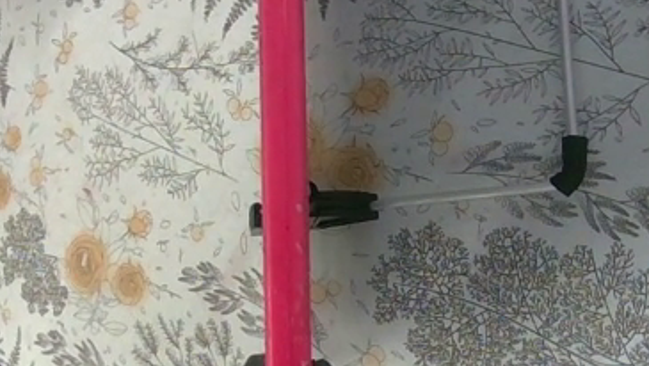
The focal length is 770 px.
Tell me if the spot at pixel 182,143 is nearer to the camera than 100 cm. yes
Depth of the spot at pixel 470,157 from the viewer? 37.1 cm
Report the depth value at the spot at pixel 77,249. 50.4 cm
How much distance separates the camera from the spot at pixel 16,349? 53.1 cm
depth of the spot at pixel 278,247 10.5 cm
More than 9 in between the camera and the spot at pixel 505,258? yes
